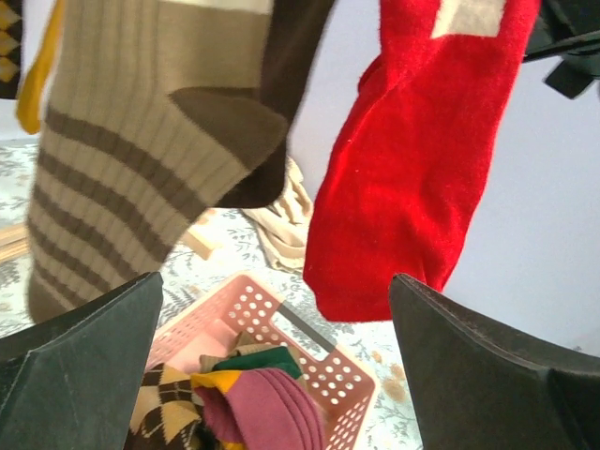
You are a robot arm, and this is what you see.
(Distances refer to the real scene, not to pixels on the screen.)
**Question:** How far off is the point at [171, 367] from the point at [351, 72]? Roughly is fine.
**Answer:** ~658 mm.

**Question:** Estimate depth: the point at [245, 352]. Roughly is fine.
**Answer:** ~438 mm.

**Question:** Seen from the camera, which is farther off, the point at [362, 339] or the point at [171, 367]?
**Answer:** The point at [362, 339].

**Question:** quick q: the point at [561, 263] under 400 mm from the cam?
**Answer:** No.

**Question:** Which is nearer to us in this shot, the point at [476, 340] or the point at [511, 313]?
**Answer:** The point at [476, 340].

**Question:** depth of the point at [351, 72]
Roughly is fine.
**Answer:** ~814 mm.

